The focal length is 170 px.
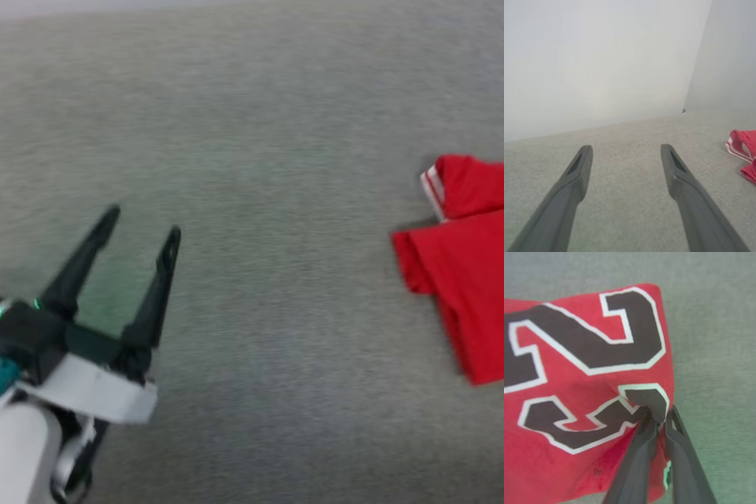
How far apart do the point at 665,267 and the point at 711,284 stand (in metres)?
0.047

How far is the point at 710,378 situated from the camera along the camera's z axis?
0.132 meters

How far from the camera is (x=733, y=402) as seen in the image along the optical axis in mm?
125

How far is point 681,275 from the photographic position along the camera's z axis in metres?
0.161

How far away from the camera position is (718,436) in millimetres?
122

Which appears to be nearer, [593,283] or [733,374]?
[733,374]

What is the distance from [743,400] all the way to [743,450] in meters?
0.040

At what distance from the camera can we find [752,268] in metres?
0.151

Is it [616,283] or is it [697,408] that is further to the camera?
[616,283]

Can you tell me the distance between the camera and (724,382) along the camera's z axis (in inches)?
5.09

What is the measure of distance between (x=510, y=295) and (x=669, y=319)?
15.6 centimetres

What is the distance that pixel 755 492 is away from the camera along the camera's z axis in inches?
4.31

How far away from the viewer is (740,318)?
0.139 metres

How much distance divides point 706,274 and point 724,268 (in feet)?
0.064

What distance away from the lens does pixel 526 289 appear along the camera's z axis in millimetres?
187

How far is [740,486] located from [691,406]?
2.81 inches

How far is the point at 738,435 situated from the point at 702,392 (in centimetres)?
4.3

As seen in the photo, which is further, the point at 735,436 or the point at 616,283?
the point at 616,283

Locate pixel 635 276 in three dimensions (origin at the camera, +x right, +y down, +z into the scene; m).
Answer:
(0.006, -0.094, 0.168)

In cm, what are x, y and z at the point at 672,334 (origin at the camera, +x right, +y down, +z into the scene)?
(3.6, -3.7, 14.6)

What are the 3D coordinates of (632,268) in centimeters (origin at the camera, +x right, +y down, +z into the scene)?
(0.3, -10.4, 17.2)
